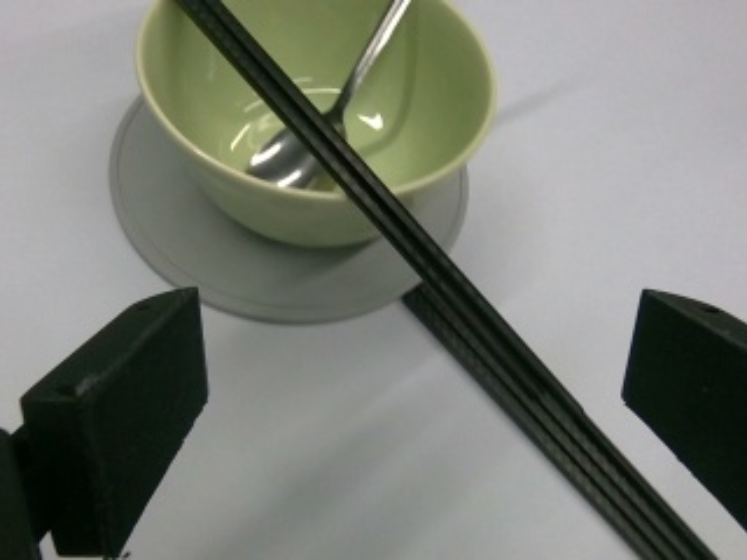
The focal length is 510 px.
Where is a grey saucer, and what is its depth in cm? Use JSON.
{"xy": [269, 281], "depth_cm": 20.1}
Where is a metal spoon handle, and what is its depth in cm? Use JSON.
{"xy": [348, 94], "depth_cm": 20.4}
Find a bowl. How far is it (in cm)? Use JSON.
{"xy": [421, 110], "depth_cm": 22.0}
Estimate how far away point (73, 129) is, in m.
0.225
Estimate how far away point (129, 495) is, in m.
0.069
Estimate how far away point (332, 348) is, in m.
0.196
